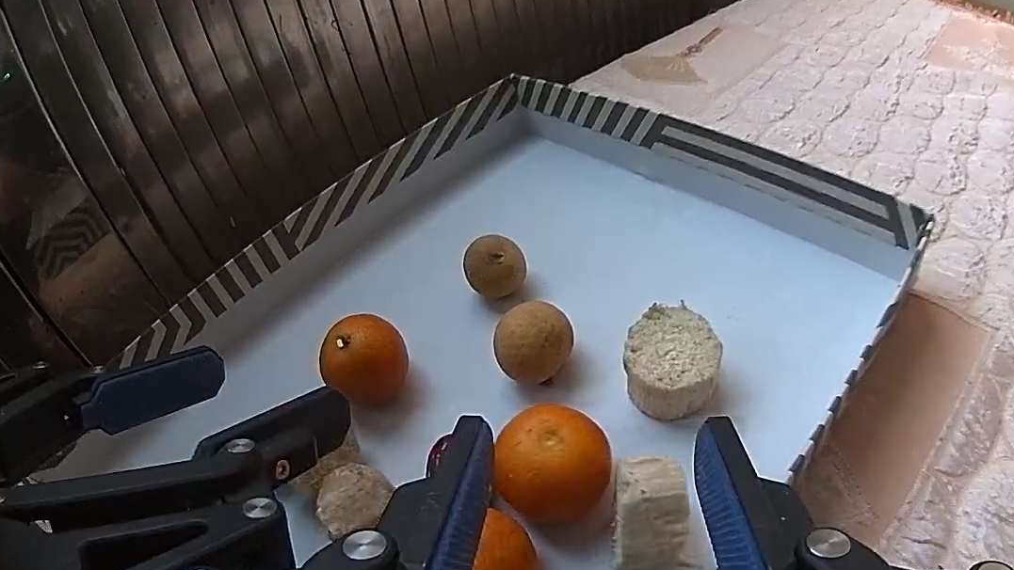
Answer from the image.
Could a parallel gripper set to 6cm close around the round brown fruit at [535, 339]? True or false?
true
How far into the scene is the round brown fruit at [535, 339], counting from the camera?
around 18.6cm
